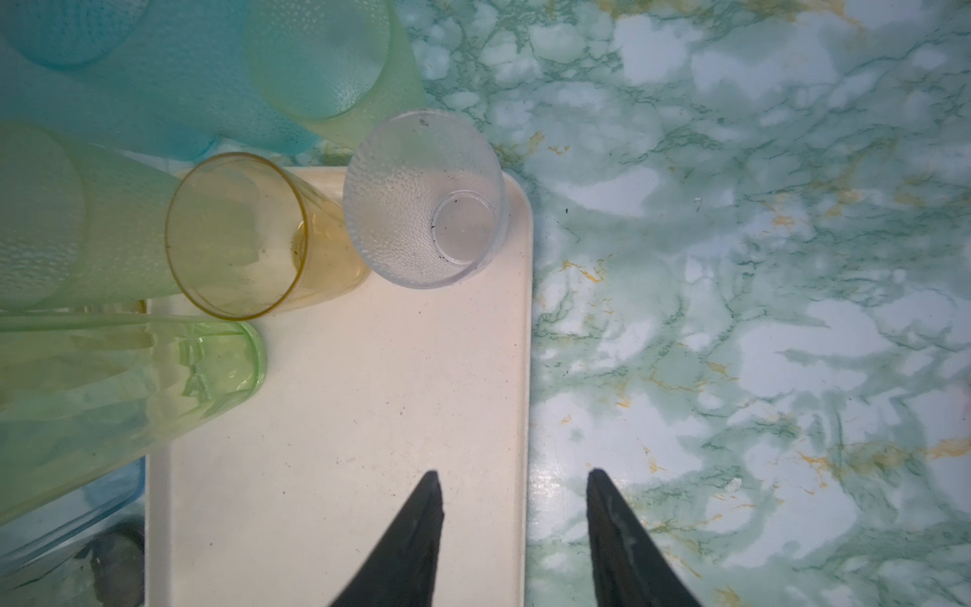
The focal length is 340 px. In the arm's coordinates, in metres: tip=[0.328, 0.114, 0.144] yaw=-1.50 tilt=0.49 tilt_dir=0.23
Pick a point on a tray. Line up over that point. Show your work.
Tray: at (342, 420)
Going straight down, the gripper lands at: (522, 383)
Gap right in the image ≈ -0.126 m
Gap up in the image ≈ -0.030 m
Image right, in the arm's axes = (cos(yaw), sin(yaw)) = (cos(-1.50), sin(-1.50)) = (0.071, -0.997)
Image up, in the arm's axes = (-sin(yaw), cos(yaw)) = (0.997, 0.071)
Move = gap right * image right + gap up * image up = -0.126 * (0.071, -0.997) + (-0.030) * (0.997, 0.071) = (-0.039, 0.123) m
Goal = tip + move = (0.328, 0.114) + (-0.039, 0.123) = (0.289, 0.237) m
Length of the move = sqrt((-0.039)^2 + 0.123^2) = 0.129 m
Already lined up (within 0.02 m)? 0.129 >= 0.02, so no
